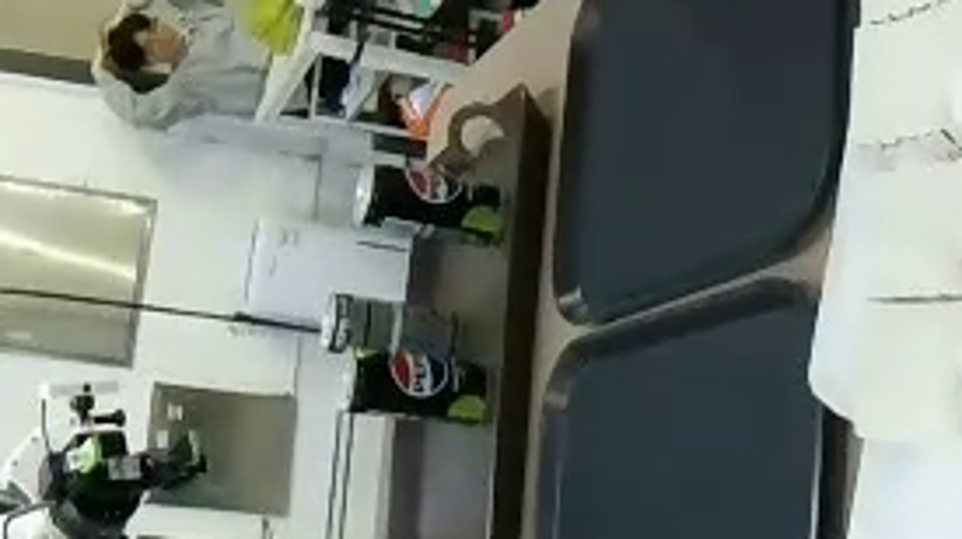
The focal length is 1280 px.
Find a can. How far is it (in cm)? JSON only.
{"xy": [411, 386], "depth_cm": 85.1}
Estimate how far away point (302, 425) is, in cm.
308.8
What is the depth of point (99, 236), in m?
3.090
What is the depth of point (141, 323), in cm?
312.0
